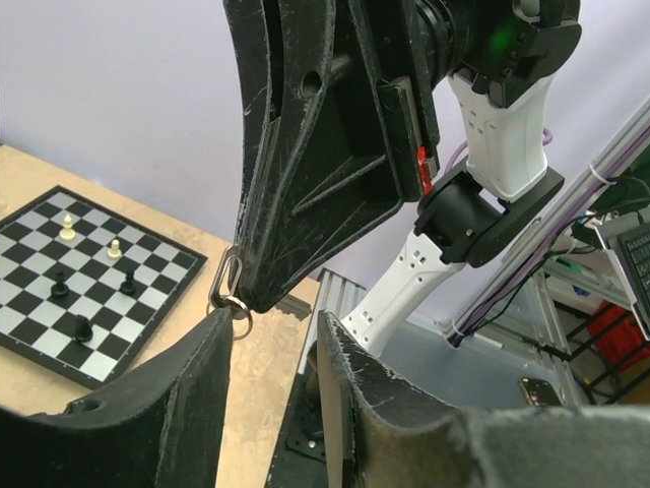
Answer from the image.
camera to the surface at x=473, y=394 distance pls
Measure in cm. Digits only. 83.2
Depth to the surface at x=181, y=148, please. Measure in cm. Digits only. 82.3
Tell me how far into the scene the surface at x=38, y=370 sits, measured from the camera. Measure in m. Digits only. 0.551
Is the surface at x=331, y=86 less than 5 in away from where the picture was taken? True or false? False
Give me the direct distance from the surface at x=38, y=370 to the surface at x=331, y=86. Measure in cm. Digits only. 59.1
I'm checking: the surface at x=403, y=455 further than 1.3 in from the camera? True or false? True
